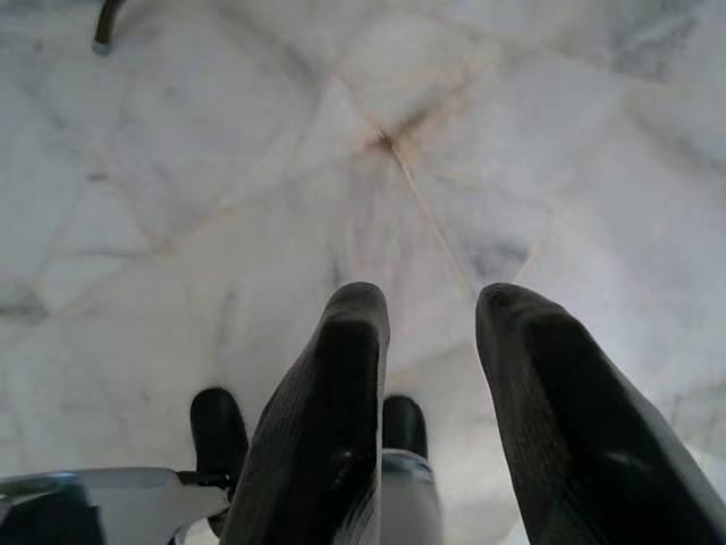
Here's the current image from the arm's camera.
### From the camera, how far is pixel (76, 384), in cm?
approximately 67.4 cm

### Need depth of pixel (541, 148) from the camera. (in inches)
approximately 25.7 in

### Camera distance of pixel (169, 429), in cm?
approximately 64.8 cm

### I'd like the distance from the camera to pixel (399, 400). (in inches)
approximately 23.9 in

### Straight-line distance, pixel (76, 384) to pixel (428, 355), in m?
approximately 0.521 m

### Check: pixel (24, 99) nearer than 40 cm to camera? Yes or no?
no

